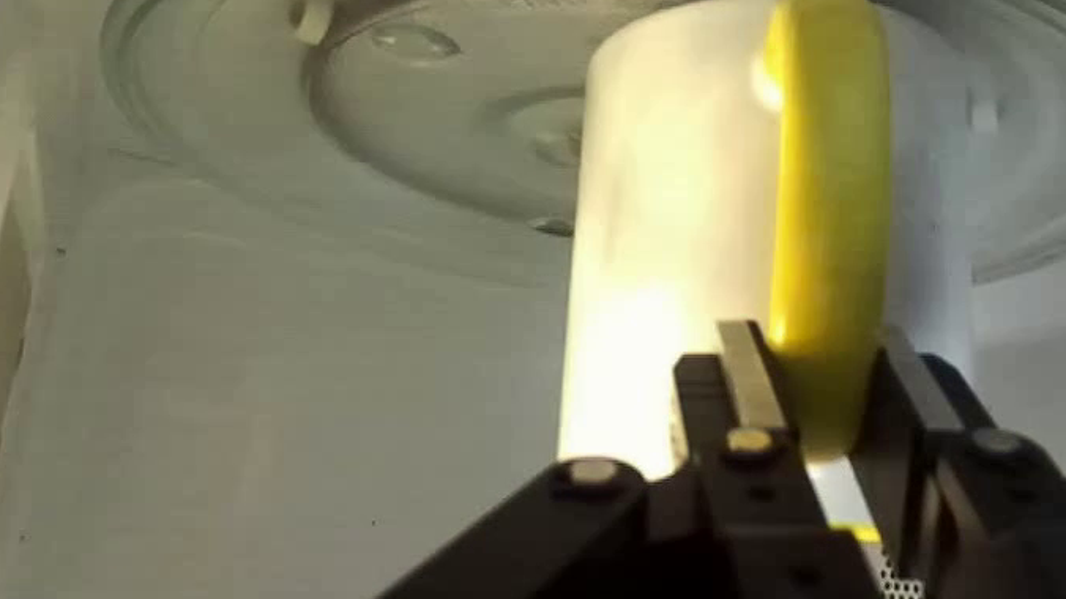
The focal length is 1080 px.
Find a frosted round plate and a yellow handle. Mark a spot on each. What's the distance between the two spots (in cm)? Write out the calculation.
Frosted round plate: at (349, 44), depth ≈ 25.4 cm
Yellow handle: at (825, 32), depth ≈ 16.3 cm
Offset across the image ≈ 9.4 cm
Depth offset = 25.4 - 16.3 = 9.1 cm
Total distance = √(offset across the image² + depth offset²) = √(9.4² + 9.1²) = 13.1 cm
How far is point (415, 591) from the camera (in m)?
0.100
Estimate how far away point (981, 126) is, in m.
0.258
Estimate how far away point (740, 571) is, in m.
0.097
